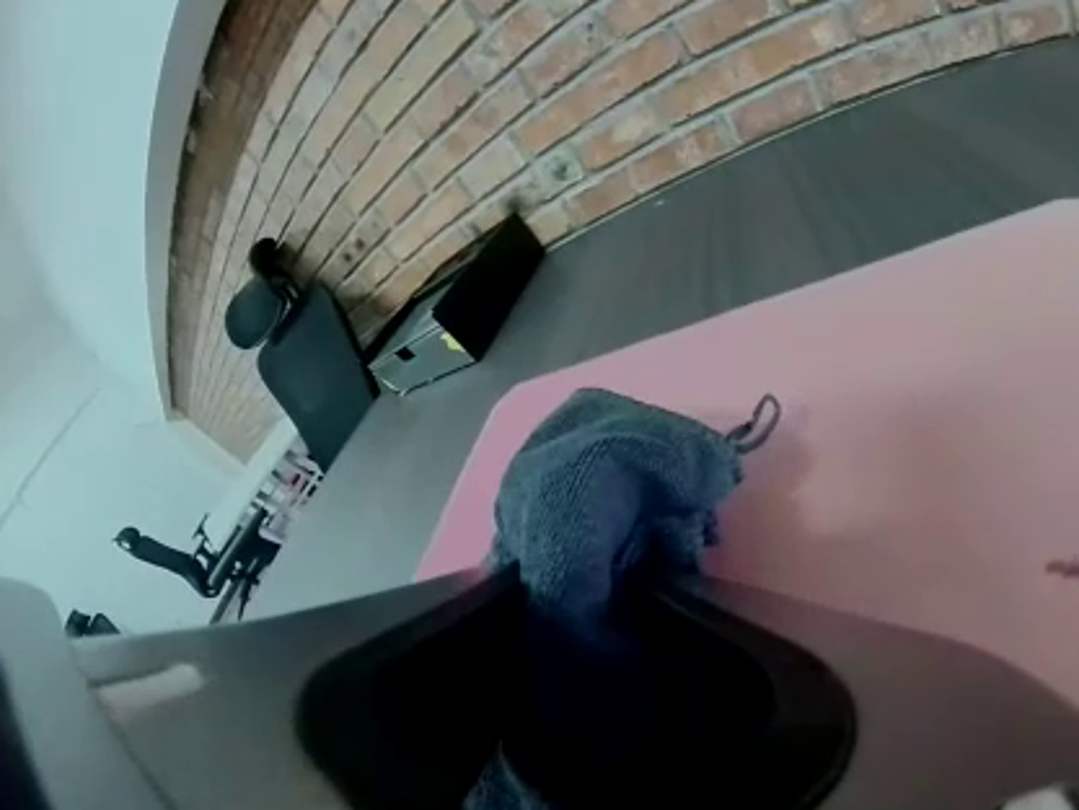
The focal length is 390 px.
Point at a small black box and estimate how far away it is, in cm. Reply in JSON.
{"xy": [446, 327], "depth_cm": 41.7}
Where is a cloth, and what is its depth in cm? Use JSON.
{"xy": [614, 492], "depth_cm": 10.0}
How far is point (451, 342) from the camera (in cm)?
42.8
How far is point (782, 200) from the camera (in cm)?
29.3
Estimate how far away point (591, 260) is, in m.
0.46
